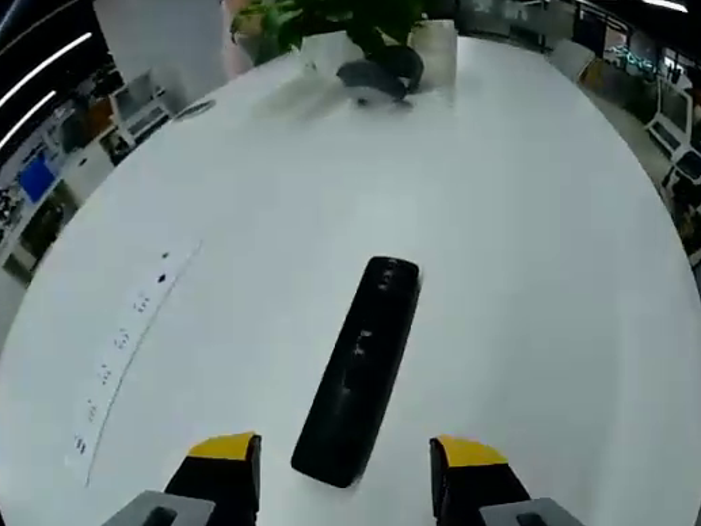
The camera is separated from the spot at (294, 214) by 26.7 cm.
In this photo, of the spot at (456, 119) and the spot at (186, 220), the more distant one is the spot at (456, 119).
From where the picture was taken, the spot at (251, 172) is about 33.1 cm away.
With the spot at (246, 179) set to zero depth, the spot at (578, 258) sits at -13.0 cm.
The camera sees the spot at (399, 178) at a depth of 27.8 cm.
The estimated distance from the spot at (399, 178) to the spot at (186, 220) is 24.7 cm.
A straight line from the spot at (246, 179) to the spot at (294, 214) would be 10.9 cm long.
